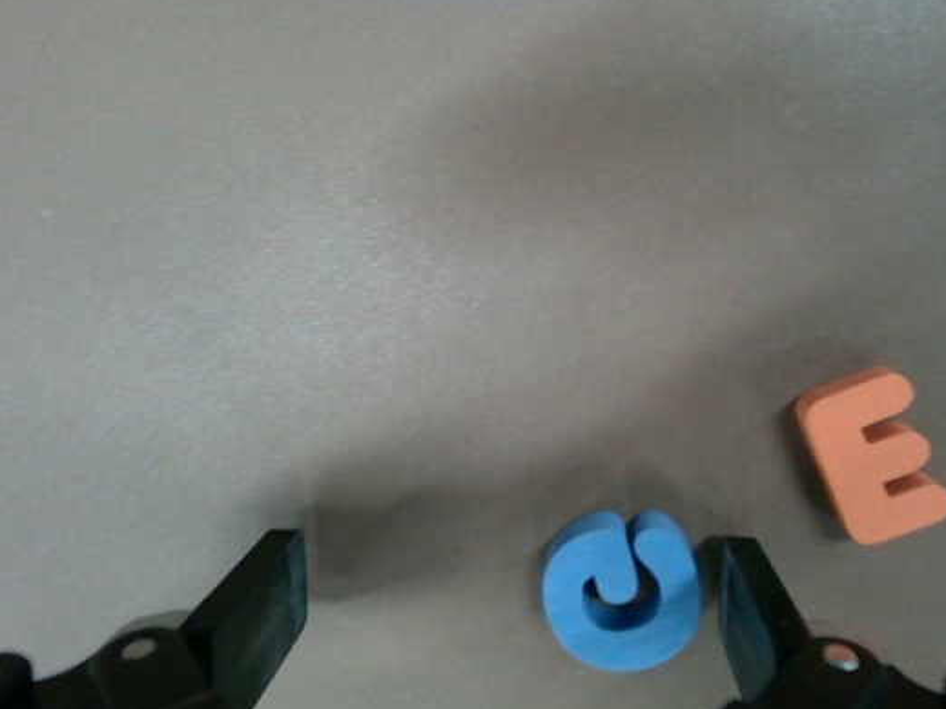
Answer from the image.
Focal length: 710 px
The orange letter at pixel column 874, row 456 measures 2.1 cm across.
The longest visible dimension of the orange letter at pixel column 874, row 456 is 3.3 cm.
From the viewpoint of this photo, the orange letter at pixel column 874, row 456 is 13.5 cm away.
A string stretched from the orange letter at pixel column 874, row 456 to the blue letter at pixel column 622, row 587 would measure 5.6 cm.
